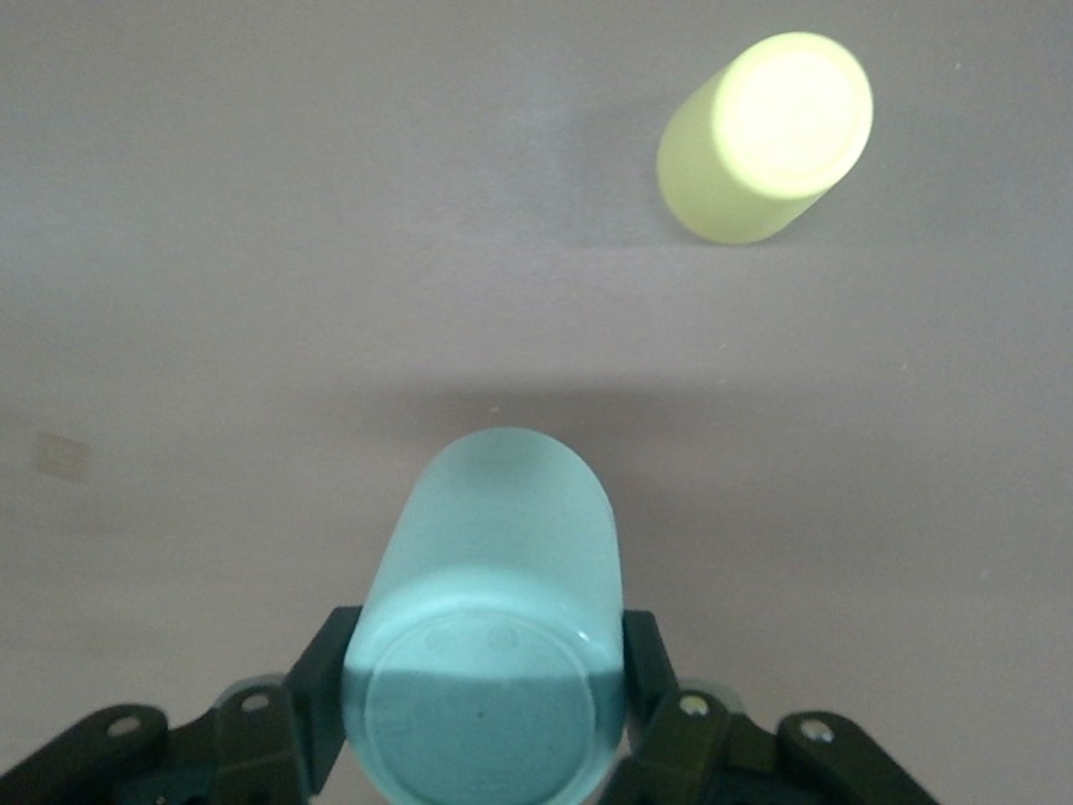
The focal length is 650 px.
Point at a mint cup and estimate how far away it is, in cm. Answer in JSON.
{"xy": [487, 696], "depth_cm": 11.8}
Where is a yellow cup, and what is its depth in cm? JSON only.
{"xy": [777, 126], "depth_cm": 22.7}
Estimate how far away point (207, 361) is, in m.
0.332
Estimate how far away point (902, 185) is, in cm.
30.3
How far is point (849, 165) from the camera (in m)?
0.229
